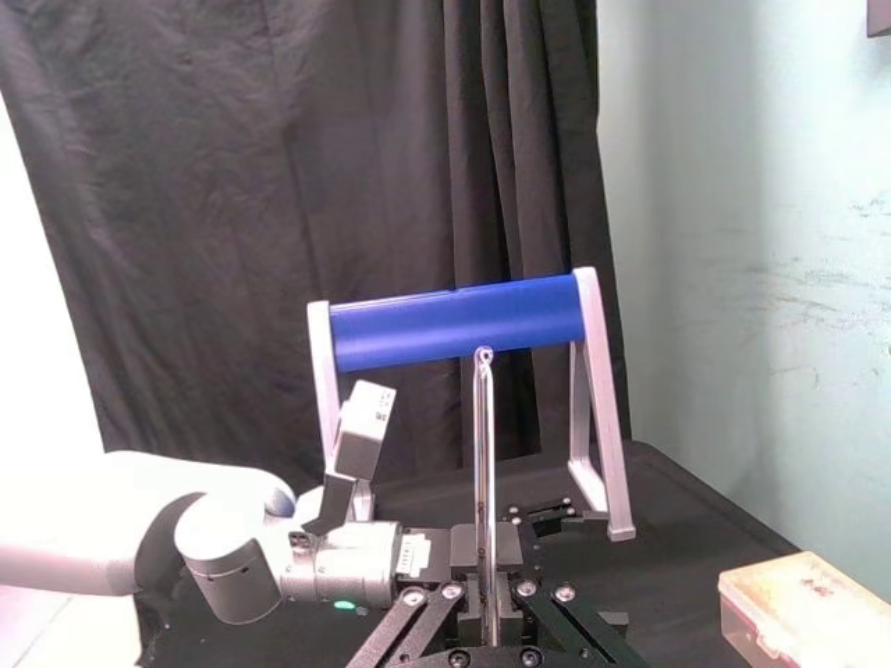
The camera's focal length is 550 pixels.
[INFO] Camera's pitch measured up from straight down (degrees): 78
